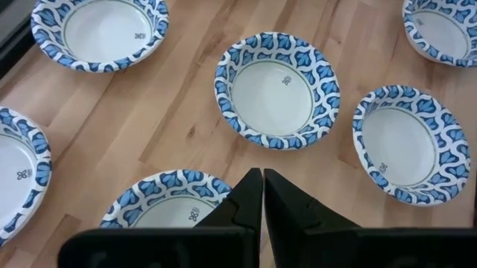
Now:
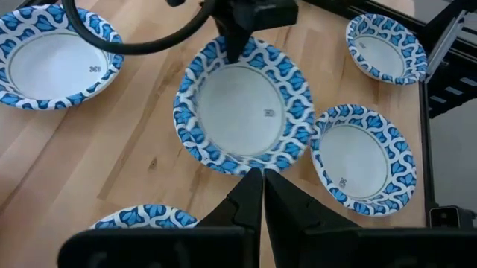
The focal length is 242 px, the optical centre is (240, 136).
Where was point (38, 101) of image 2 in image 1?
[89, 64]
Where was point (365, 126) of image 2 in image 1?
[414, 111]
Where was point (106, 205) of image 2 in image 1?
[146, 168]
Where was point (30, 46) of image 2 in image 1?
[82, 11]
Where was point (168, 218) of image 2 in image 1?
[205, 184]
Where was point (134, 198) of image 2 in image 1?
[173, 163]
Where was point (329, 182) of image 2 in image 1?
[369, 165]
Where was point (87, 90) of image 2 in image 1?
[133, 55]
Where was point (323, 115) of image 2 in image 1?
[370, 95]
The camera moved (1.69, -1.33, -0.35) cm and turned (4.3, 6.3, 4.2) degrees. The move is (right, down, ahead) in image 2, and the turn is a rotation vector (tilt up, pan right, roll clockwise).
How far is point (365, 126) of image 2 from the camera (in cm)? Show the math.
Same point in image 1: (414, 111)
Lens distortion: small
With the camera's turn undone = (414, 111) rotated by (-4.3, -6.3, -4.2) degrees = (374, 120)
Shift in x = 374 − 365 = 9 px, too small to triangulate
Estimated depth ≈ 42.5 cm
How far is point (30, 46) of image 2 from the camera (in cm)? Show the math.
Same point in image 1: (82, 11)
Lens distortion: small
With the camera's turn undone = (82, 11) rotated by (-4.3, -6.3, -4.2) degrees = (39, 37)
Shift in x = 39 − 30 = 9 px, too small to triangulate
Estimated depth ≈ 36.1 cm
